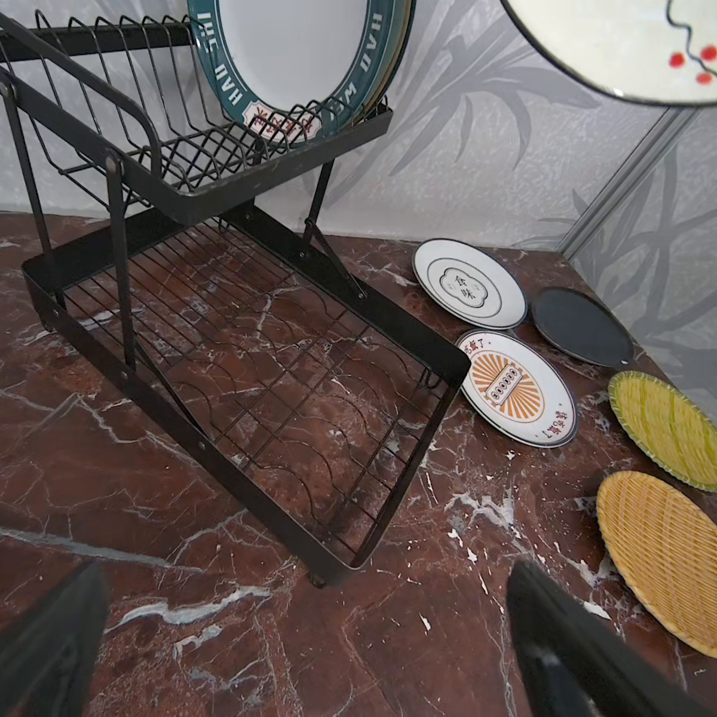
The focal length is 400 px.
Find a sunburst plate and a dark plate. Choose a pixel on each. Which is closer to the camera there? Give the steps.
Sunburst plate: pixel (514, 389), depth ~ 55.2 cm
Dark plate: pixel (579, 327), depth ~ 67.9 cm
Comparison: 55.2 < 67.9
Closer: sunburst plate
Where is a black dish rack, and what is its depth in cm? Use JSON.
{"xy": [407, 330], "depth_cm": 50.5}
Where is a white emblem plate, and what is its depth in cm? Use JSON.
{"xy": [469, 291], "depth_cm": 67.0}
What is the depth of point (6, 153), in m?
0.51
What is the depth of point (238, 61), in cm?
38.1
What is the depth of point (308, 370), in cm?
48.9
